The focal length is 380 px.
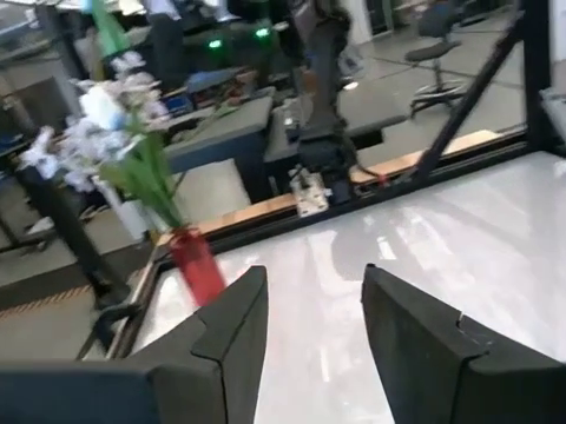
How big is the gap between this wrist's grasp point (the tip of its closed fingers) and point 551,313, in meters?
0.38

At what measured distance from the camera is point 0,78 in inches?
186.01

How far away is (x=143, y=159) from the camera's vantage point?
0.44 metres

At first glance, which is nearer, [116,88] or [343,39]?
[116,88]

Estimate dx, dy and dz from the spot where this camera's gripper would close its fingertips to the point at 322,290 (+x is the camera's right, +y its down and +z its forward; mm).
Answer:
(44, 86, 407)

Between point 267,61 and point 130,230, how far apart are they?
2.97 metres

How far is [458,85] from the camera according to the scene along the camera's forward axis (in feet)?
12.43

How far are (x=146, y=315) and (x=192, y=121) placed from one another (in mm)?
713

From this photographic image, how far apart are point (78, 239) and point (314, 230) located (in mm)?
1989

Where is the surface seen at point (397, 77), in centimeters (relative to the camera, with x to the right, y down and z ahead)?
(140.5, -165.0, 467.2)

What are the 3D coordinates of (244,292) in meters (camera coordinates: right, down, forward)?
(-0.009, 0.018, 0.086)

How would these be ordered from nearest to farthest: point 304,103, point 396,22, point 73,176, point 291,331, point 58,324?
point 73,176, point 291,331, point 304,103, point 58,324, point 396,22

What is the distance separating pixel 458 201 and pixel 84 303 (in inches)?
98.73

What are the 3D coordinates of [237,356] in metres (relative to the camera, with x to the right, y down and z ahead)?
(-0.008, 0.025, 0.066)

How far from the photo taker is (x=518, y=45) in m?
0.60

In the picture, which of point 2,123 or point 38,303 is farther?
point 2,123

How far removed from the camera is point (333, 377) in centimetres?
38.7

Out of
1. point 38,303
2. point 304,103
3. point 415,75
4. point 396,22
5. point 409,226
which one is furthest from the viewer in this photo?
point 396,22

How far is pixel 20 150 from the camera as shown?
3513 mm

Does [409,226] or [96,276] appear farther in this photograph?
[96,276]

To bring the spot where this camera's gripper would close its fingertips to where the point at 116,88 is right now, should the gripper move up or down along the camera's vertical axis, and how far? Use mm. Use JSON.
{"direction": "up", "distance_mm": 153}

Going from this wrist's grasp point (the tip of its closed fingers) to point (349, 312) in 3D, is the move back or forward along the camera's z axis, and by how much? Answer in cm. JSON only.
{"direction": "forward", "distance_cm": 35.4}

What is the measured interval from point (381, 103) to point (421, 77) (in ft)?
12.43

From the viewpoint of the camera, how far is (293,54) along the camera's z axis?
1.712 feet

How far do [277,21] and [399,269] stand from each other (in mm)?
360

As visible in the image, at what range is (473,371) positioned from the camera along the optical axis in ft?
0.18

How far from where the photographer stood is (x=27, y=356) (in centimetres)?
213.0
